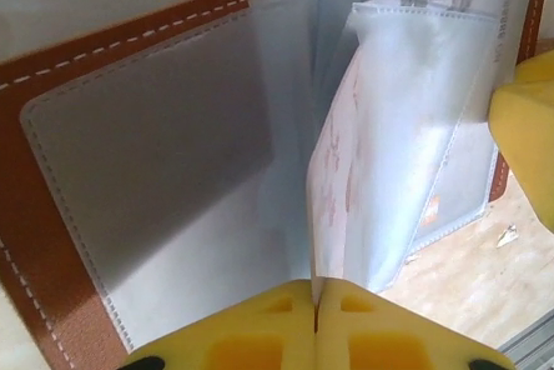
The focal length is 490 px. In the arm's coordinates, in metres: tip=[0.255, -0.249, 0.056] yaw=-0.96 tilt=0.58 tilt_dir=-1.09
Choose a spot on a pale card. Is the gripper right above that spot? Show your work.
Pale card: pixel (352, 173)
Going straight down, the gripper lands at: (229, 196)
Error right in the image: about 0.029 m
Error up in the image: about 0.004 m
Image right, in the arm's axes = (cos(yaw), sin(yaw)) = (cos(-0.96), sin(-0.96)) = (0.574, -0.819)
Image up, in the arm's axes = (-sin(yaw), cos(yaw)) = (0.819, 0.574)
Move = error right * image right + error up * image up = 0.029 * (0.574, -0.819) + 0.004 * (0.819, 0.574) = (0.020, -0.021) m
Target = tip + move = (0.255, -0.249) + (0.020, -0.021) = (0.275, -0.270) m
Distance to move = sqrt(0.020^2 + (-0.021)^2) = 0.029 m
Lined up (within 0.02 m)? 0.029 >= 0.02, so no
